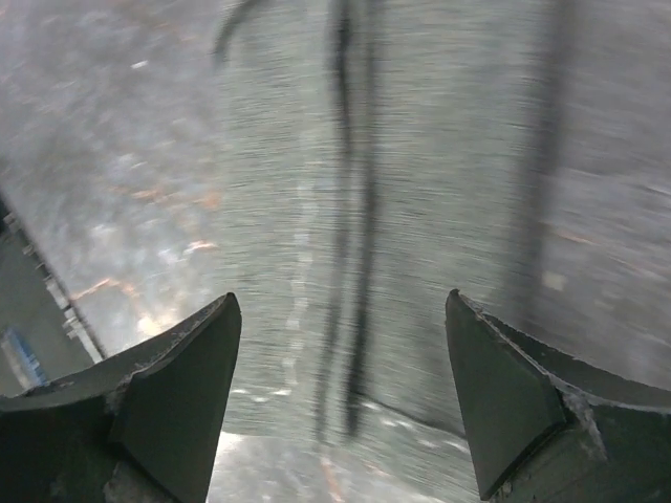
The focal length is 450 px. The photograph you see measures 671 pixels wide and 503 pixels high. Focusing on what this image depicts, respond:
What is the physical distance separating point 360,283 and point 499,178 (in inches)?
3.05

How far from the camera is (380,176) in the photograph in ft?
0.686

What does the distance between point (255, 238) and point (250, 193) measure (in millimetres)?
26

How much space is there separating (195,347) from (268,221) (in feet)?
0.459

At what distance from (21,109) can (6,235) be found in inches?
3.82

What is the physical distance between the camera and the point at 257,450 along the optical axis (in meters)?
0.244

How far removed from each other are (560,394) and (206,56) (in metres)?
0.256

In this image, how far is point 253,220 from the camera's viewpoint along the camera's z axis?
24.2cm

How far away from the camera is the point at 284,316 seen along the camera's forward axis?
221 millimetres

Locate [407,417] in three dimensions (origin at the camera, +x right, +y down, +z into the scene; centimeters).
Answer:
(3.3, 7.5, 20.4)

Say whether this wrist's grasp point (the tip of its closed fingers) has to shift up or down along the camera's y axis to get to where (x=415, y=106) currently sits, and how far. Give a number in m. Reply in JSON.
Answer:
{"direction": "up", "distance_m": 0.082}

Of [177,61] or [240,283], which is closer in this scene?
[240,283]

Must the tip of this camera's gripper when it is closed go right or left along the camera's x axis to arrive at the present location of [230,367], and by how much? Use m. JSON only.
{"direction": "left", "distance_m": 0.033}

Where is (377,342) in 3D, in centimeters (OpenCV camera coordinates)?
(2.0, 4.2, 21.0)

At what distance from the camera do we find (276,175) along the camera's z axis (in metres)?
0.236

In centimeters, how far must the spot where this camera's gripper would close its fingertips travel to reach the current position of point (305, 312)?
8.1

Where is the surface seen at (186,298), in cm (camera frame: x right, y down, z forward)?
(-8.7, 2.7, 26.8)

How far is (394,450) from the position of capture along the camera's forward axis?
207 mm

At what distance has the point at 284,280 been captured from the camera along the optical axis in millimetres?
230

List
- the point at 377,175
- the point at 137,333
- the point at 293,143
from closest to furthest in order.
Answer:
1. the point at 377,175
2. the point at 293,143
3. the point at 137,333

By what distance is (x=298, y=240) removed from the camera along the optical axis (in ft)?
0.756

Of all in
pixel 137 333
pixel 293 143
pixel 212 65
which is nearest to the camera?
pixel 293 143

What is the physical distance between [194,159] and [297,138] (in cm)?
7.1

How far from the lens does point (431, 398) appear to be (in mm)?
198

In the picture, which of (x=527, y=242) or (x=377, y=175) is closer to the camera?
(x=527, y=242)

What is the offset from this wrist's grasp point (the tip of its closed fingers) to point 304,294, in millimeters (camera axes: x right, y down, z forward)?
(-18, 5, 79)
